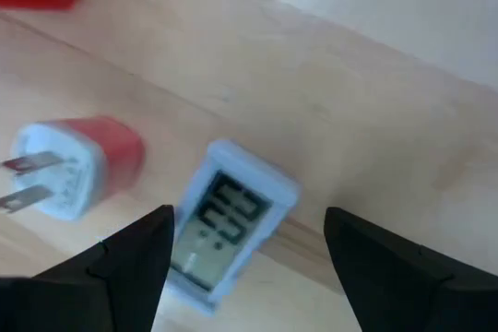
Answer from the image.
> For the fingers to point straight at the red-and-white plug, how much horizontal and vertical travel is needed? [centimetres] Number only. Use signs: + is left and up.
(5.7, 1.9)
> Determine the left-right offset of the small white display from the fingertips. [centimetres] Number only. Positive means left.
0.9
